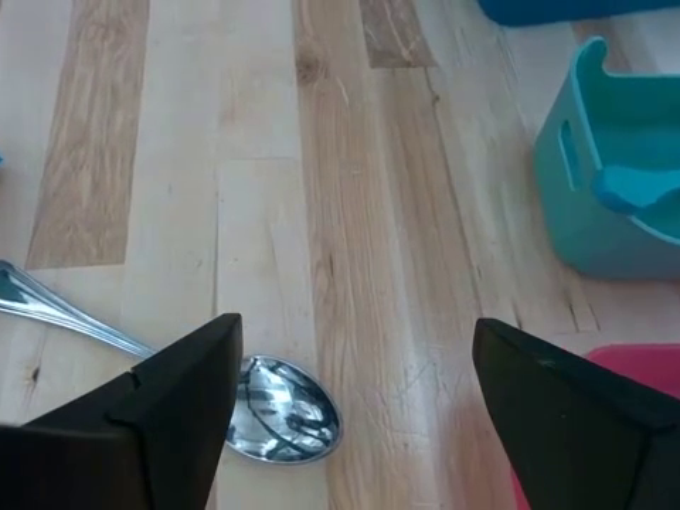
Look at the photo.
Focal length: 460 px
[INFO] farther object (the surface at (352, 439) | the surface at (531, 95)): the surface at (531, 95)
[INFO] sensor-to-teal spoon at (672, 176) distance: 19.1 cm
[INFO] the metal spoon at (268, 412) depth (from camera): 17.5 cm
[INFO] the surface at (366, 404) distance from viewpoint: 19.5 cm
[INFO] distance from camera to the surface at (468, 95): 26.7 cm
